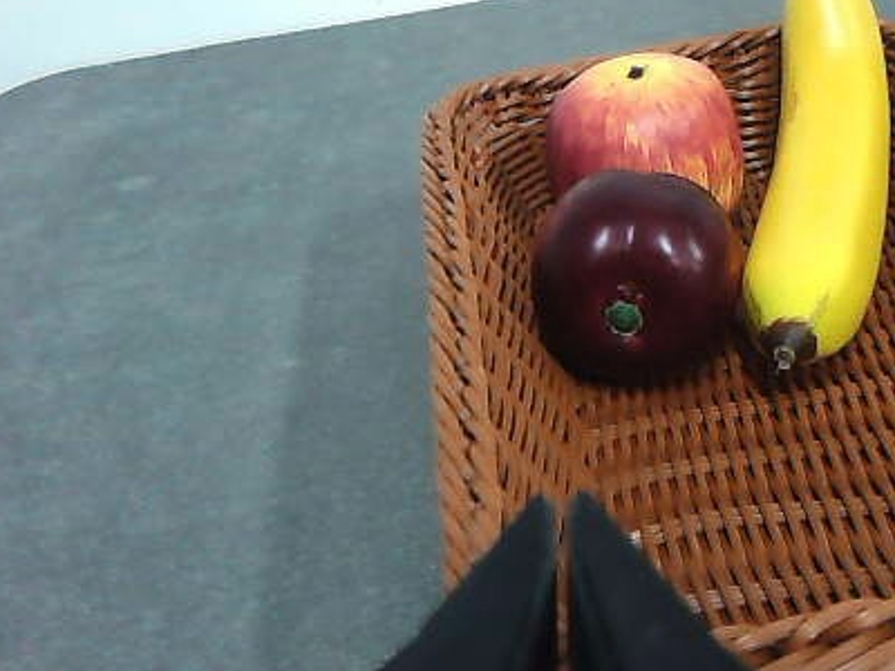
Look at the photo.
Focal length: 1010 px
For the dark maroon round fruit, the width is 6.0 cm.
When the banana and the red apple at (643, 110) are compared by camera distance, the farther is the red apple.
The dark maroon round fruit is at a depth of 28.6 cm.
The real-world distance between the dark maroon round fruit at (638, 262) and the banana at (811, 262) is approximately 5.0 cm.
